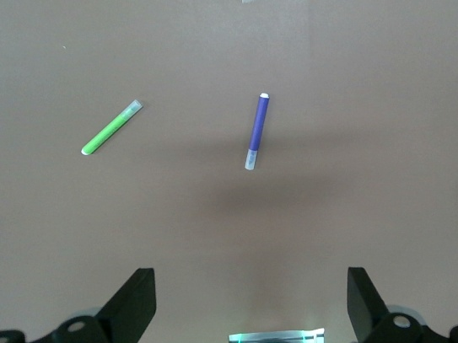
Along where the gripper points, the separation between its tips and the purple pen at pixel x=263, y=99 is 38 centimeters.
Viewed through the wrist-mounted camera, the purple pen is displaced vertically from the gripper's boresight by 11 centimeters up.
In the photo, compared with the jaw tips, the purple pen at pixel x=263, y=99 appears higher.
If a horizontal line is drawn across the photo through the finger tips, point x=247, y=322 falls below it.
